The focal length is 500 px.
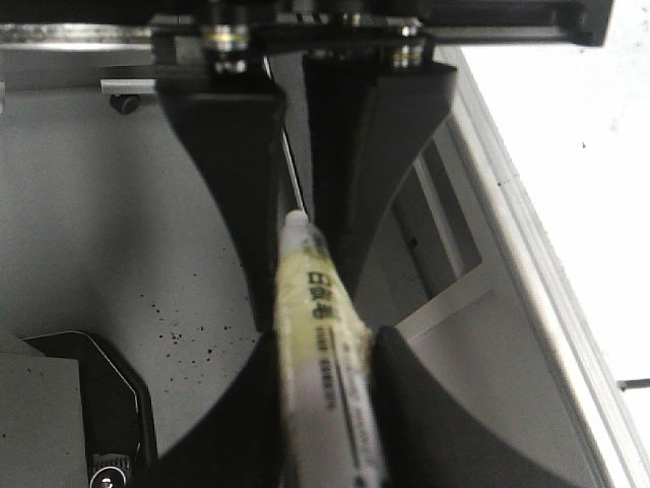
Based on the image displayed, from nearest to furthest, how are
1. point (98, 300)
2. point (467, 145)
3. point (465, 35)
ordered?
point (465, 35), point (467, 145), point (98, 300)

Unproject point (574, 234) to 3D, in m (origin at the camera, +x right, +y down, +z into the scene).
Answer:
(0.121, 0.001, 0.247)

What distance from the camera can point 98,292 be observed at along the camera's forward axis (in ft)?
3.364

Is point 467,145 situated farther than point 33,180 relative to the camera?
No

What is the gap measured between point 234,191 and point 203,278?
1.042 m

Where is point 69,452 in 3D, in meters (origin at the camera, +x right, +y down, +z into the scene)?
(-0.359, 0.303, 0.693)

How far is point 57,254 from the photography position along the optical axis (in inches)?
40.99

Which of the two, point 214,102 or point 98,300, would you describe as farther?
point 98,300

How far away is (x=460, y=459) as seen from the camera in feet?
0.210

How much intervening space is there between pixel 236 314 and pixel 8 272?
1.488 ft

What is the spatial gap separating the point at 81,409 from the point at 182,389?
20.2 cm

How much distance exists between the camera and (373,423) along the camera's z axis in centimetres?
7.6

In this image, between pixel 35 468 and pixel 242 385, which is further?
pixel 35 468

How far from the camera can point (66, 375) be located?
77.8 cm

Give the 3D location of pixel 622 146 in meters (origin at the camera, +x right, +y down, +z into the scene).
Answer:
(0.144, -0.043, 0.247)

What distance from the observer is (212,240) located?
115.0 centimetres

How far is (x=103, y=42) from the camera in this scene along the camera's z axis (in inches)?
3.63

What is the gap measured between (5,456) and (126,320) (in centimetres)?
48.8

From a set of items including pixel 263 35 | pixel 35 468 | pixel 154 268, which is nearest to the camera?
pixel 263 35

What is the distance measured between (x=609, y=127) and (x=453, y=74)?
0.195m

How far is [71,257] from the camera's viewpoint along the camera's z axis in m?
1.047

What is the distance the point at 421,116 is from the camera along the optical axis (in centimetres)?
10.1

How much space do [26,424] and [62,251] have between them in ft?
1.719
